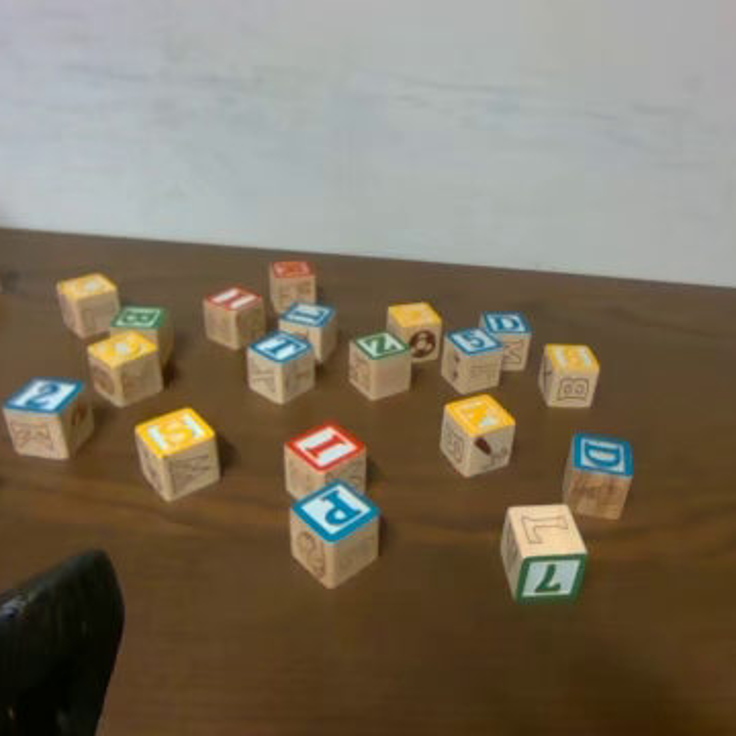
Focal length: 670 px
Prompt: In terms of the image's left and right, which way does the blue-printed cube at [602, 461] go to reach the block at [334, 514]?
Response: Left.

Prompt: Looking at this image, if the gripper moves 30 cm forward, will the fingertips stop short of the block at [334, 514]? True or false?
Response: False.

